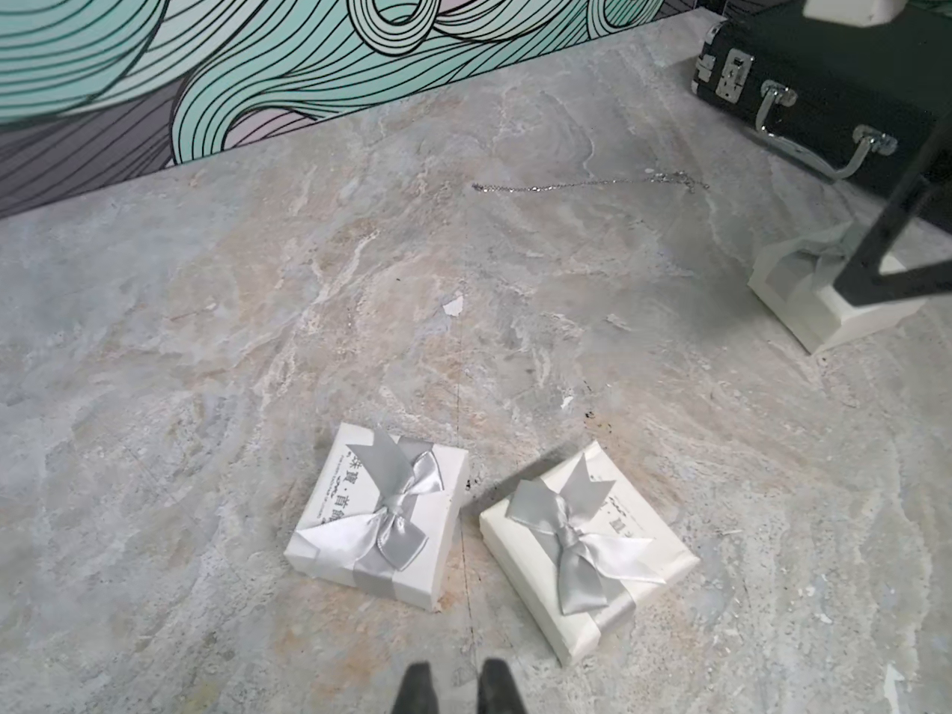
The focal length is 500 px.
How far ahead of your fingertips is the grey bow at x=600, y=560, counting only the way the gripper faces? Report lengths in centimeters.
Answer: 10.8
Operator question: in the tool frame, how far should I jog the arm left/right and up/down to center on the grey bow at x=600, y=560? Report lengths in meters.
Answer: right by 0.066; down by 0.078
